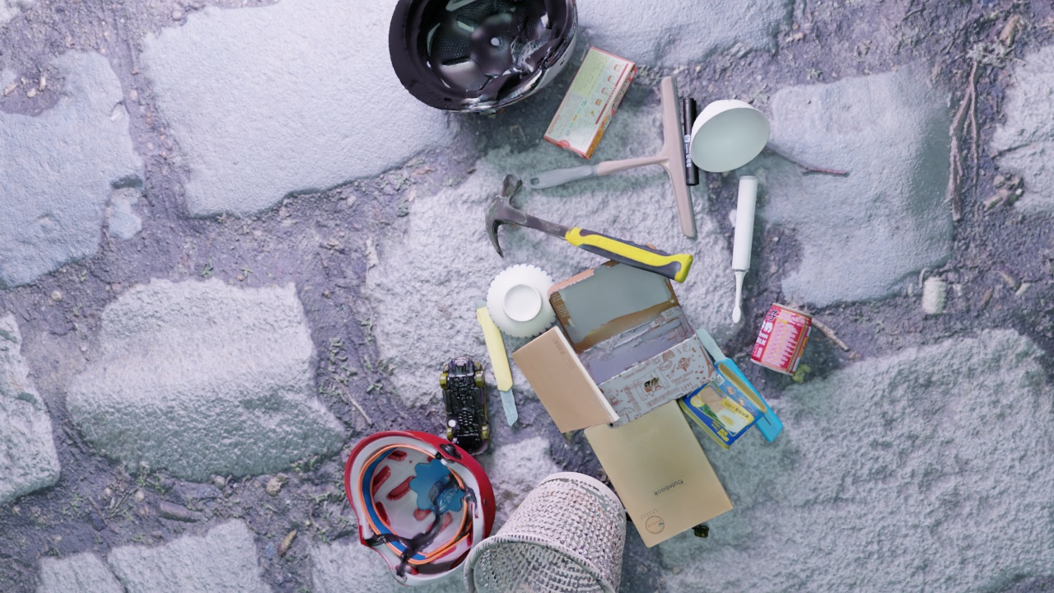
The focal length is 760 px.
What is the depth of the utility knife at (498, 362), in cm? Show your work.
Opposite edges: (481, 299), (516, 421)
Physical size parallel to the image plane: about 20.1 cm
Size in the image = sqrt((516 - 481)^2 + (421 - 299)^2) = 127 px
Depth = focal length * physical size / size in the image = 760 * 20.1 / 127 = 120.3 cm
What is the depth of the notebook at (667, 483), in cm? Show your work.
Opposite edges: (633, 420), (692, 528)
Physical size parallel to the image plane: about 18.6 cm
Size in the image = sqrt((692 - 633)^2 + (528 - 420)^2) = 123 px
Depth = focal length * physical size / size in the image = 760 * 18.6 / 123 = 114.9 cm
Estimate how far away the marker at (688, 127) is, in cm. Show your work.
Opposite edges: (689, 97), (691, 186)
Physical size parallel to the image plane: about 13.4 cm
Size in the image = sqrt((691 - 689)^2 + (186 - 97)^2) = 89 px
Depth = focal length * physical size / size in the image = 760 * 13.4 / 89 = 114.4 cm
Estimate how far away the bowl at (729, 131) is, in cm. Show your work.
Opposite edges: (690, 135), (769, 135)
Physical size parallel to the image plane: about 11.6 cm
Size in the image = 769 - 690 = 79 px
Depth = focal length * physical size / size in the image = 760 * 11.6 / 79 = 111.6 cm
